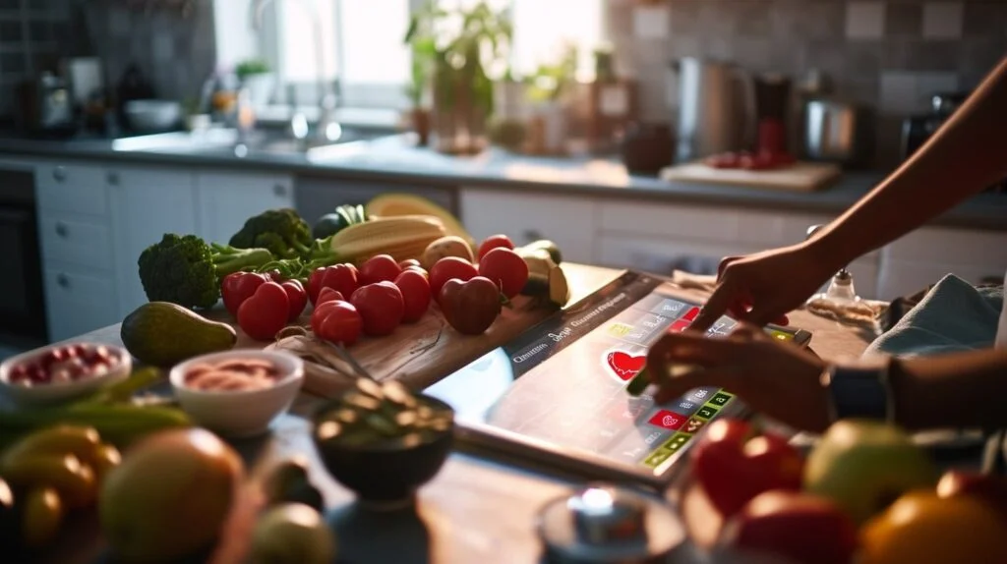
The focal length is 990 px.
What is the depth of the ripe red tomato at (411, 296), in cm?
152.1
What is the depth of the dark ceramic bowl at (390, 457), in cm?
94.8
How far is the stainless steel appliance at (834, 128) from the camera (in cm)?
291.0
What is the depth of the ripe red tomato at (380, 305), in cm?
144.0
